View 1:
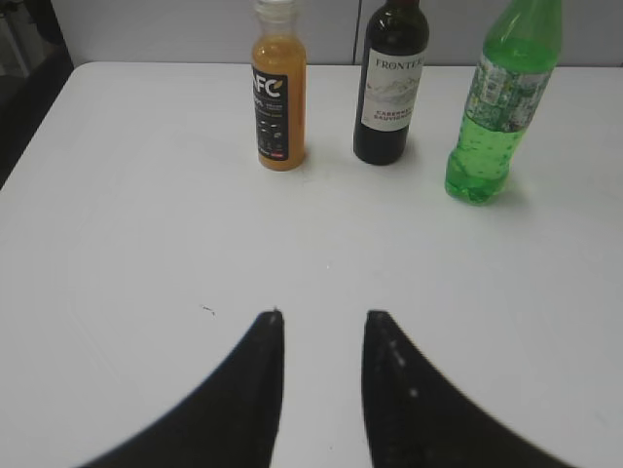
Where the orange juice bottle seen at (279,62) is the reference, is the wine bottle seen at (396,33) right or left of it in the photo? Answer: right
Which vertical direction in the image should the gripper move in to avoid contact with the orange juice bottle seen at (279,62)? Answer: down
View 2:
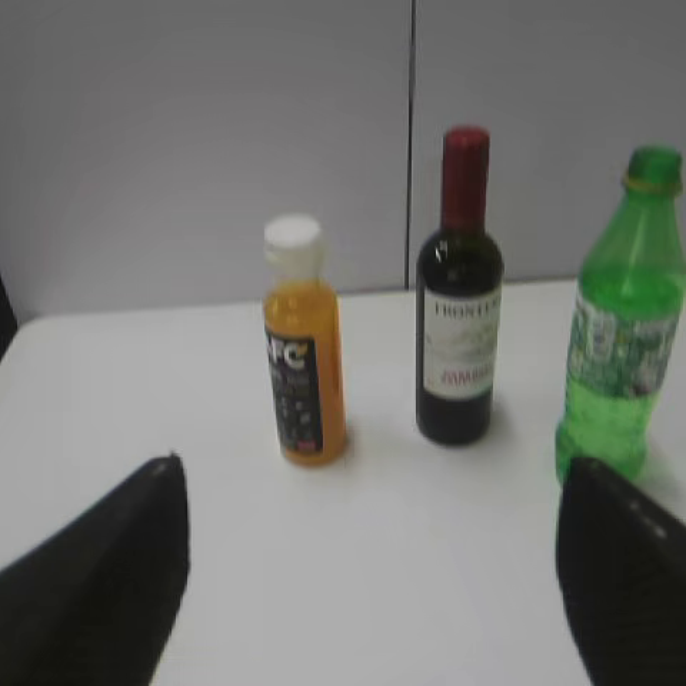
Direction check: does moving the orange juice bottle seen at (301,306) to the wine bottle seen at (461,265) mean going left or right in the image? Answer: right
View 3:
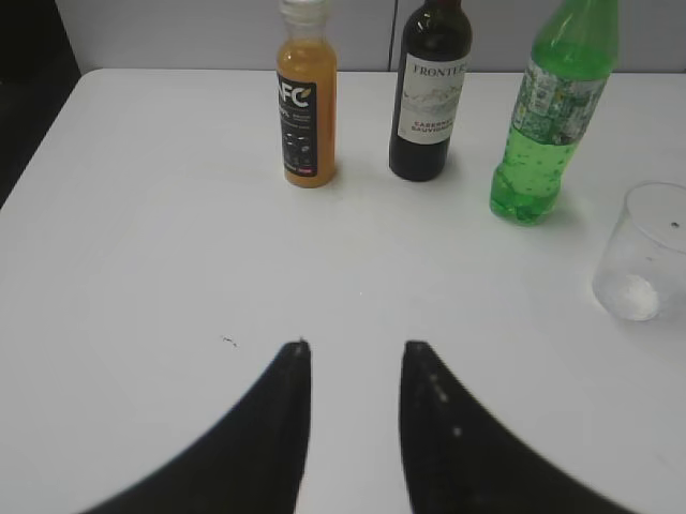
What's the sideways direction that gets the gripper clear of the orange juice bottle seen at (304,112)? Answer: right
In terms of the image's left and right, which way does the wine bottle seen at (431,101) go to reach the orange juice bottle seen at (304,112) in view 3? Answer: left
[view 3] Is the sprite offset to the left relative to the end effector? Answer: Nope.
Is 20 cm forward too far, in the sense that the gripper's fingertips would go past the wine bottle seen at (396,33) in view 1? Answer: Nope.
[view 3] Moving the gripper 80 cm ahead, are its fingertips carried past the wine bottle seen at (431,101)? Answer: Yep.
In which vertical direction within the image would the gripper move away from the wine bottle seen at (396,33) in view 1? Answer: down
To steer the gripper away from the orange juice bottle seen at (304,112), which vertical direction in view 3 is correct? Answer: down
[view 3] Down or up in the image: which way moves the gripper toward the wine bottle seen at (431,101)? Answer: up
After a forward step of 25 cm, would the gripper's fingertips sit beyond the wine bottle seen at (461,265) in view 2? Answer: Nope.
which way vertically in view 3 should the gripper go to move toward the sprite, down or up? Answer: up
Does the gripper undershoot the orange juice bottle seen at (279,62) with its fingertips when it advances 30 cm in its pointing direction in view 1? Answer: Yep.
